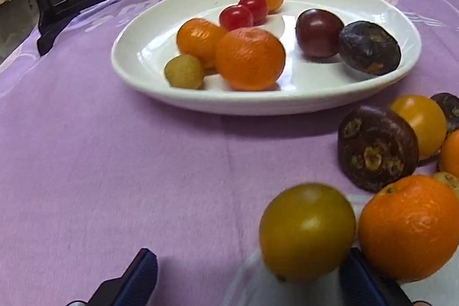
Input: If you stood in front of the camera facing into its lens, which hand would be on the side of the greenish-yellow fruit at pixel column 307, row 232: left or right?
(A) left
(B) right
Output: (A) left
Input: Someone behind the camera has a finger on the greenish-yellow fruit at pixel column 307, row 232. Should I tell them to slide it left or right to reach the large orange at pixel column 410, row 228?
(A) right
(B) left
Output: (A) right
